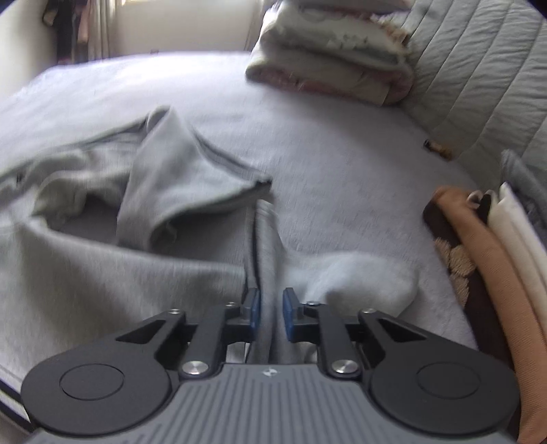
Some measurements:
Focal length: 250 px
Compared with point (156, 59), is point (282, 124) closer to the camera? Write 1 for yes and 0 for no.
1
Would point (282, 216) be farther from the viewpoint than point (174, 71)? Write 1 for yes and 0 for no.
0
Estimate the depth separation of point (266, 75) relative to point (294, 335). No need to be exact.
59 cm
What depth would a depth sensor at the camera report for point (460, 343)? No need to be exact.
20 cm
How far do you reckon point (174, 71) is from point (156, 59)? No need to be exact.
42 cm
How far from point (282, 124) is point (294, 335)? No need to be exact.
46 cm
